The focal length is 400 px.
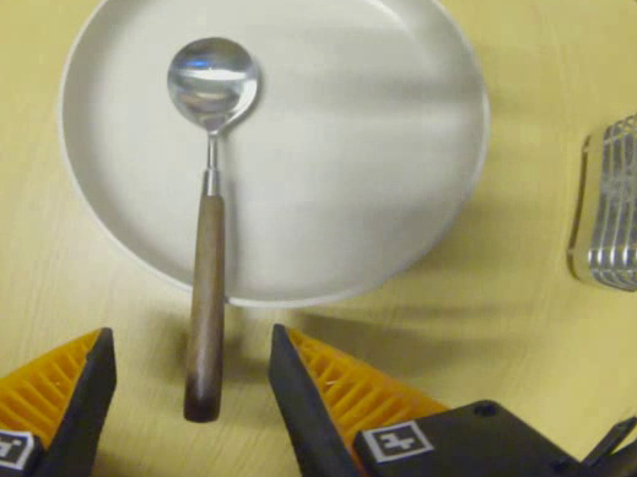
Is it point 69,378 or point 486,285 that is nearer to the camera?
point 69,378

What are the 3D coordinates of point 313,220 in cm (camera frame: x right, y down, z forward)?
(-0.2, -1.0, 18.7)

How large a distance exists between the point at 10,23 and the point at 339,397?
1.037ft

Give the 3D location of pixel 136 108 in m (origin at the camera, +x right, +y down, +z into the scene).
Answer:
(-0.089, -0.075, 0.177)

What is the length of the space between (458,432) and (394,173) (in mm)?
138

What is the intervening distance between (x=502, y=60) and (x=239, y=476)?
1.035ft

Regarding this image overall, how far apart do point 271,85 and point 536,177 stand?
0.163 m

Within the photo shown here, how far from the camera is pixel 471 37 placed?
211 mm

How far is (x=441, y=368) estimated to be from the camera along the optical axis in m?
0.200

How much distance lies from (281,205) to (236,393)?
11.0 centimetres

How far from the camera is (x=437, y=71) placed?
0.188 meters

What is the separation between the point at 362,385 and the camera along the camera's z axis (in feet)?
0.379

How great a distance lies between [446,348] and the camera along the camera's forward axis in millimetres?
201

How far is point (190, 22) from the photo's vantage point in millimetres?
181

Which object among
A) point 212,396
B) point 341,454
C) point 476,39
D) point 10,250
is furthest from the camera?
point 476,39

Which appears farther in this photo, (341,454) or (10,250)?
(10,250)

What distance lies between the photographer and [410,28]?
188mm

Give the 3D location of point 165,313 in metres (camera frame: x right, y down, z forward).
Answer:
(-0.073, 0.044, 0.185)

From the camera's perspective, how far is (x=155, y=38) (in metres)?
0.178

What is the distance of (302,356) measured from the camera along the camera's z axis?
0.437 ft

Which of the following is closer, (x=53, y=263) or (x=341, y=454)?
(x=341, y=454)

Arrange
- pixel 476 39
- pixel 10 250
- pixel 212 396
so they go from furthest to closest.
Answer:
pixel 476 39 > pixel 10 250 > pixel 212 396

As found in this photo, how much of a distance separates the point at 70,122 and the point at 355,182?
0.460 feet
